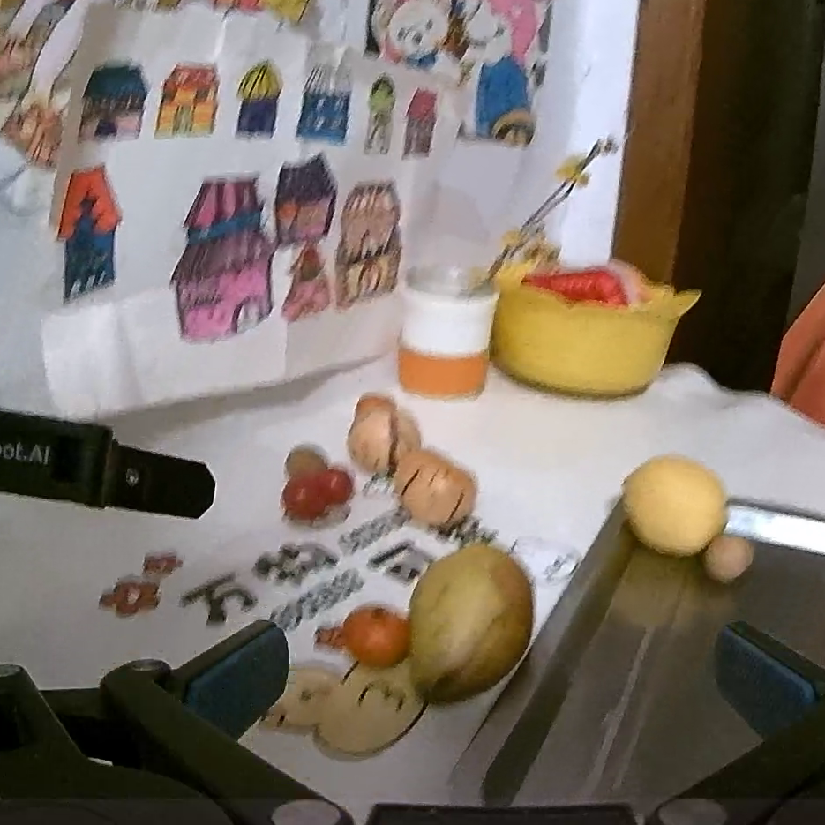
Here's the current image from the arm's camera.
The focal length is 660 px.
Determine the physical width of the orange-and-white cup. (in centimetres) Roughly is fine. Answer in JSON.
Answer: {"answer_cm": 8}
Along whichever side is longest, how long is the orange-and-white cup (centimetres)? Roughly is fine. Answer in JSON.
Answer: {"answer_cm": 12}
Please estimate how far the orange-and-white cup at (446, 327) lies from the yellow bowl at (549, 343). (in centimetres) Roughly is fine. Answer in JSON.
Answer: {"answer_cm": 9}
